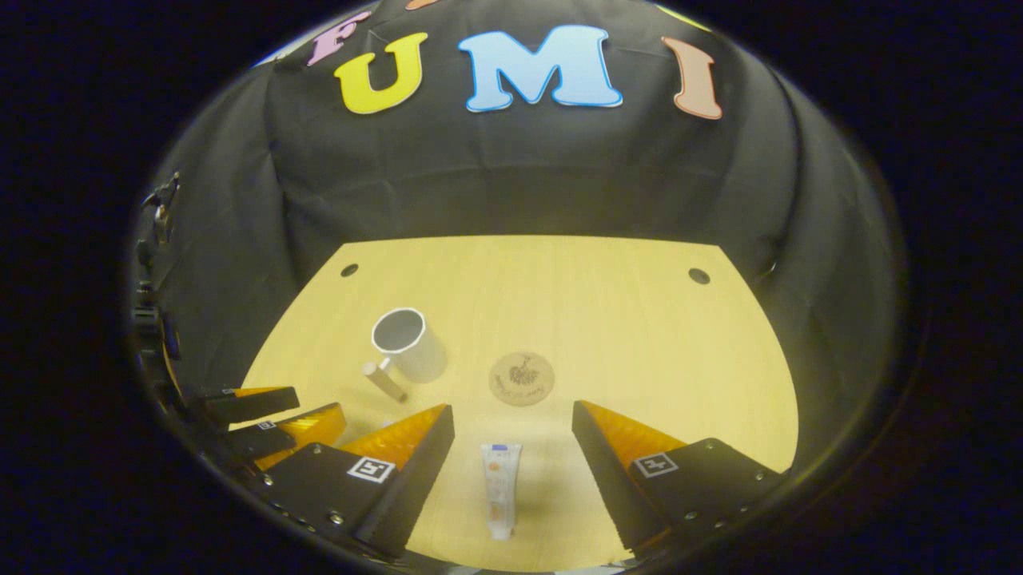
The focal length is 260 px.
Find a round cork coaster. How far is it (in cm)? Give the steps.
Position in the image: (523, 372)
Edges: (489, 379), (553, 379)
Size in the image = 553 − 489 = 64 px
Actual size ≈ 8.2 cm
Distance from the camera = focal length × actual size ÷ size in the image = 260 × 8.2 ÷ 64 = 33.3 cm
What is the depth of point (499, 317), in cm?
41.8
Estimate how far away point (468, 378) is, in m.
0.34
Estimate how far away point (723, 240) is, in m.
0.49
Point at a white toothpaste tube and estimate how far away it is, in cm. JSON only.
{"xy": [502, 452], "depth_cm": 25.6}
